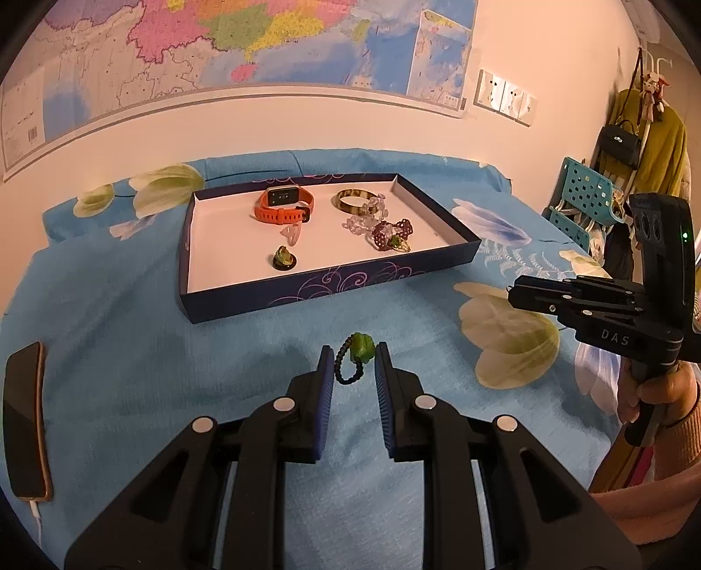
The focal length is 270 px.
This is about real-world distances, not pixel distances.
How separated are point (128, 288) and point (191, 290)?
0.243 ft

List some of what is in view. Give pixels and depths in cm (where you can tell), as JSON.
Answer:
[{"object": "green stone", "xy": [356, 356], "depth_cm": 12.3}, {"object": "green-stone ring", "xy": [284, 258]}, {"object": "phone", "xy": [24, 417]}, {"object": "mottled bangle", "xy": [354, 202]}, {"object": "orange watch", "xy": [284, 204]}, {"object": "teal basket", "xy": [583, 197]}]

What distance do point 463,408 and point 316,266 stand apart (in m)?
0.17

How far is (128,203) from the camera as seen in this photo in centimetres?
28.9

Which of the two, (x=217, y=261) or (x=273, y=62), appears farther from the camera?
(x=273, y=62)

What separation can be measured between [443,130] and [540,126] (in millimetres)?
403

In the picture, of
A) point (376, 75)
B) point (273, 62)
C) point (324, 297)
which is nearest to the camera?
point (324, 297)

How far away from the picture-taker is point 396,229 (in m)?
0.31

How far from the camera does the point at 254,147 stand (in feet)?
1.18

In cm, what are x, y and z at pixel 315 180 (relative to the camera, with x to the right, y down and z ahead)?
(-5.0, -13.9, 34.5)

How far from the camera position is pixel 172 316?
0.18m

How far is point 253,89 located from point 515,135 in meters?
0.64

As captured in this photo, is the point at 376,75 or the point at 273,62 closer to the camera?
the point at 273,62

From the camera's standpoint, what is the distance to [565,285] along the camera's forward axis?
0.17m

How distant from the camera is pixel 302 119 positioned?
36.1cm

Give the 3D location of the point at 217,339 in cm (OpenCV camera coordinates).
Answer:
(-9.9, 4.1, 17.7)

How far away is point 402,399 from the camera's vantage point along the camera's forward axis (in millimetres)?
80

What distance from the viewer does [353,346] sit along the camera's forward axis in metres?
0.13
